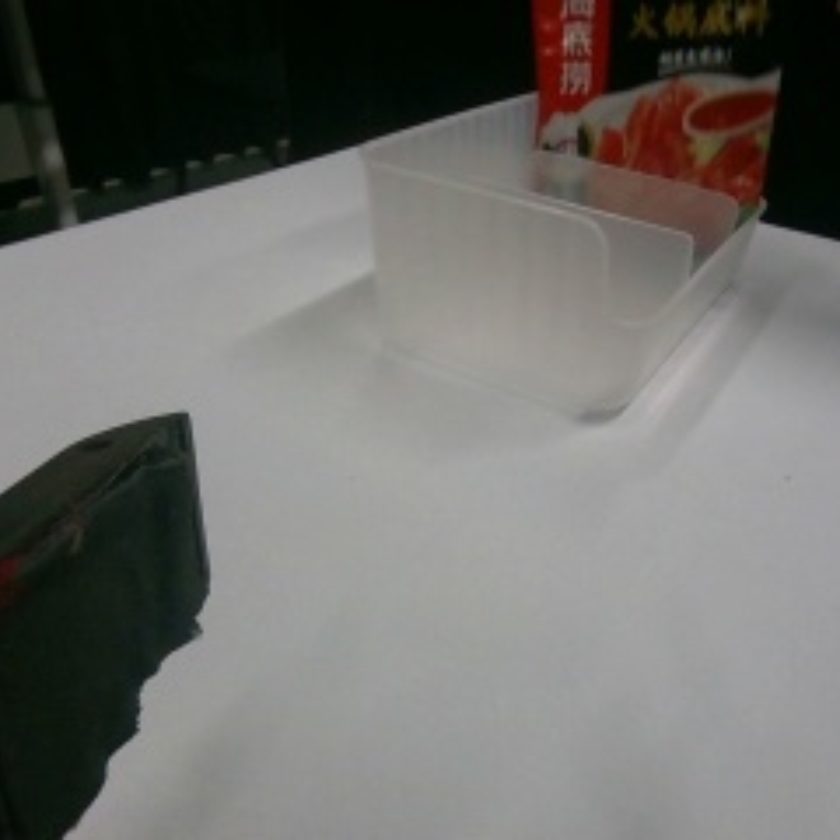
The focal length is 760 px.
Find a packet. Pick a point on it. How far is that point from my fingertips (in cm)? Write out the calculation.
Where the fingertips would meet: at (569, 471), depth ≈ 11.4 cm
Packet: at (656, 68), depth ≈ 42.9 cm
Ahead = object depth - fingertip depth = 42.9 - 11.4 = 31.5 cm
Right of the fingertips ≈ 7.6 cm
Down from the fingertips ≈ -20.7 cm
Distance = √(ahead² + right² + down²) = √(31.5² + 7.6² + (-20.7)²) = 38.5 cm
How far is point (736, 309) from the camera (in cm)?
44.0
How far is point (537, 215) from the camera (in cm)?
28.5
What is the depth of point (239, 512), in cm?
27.1
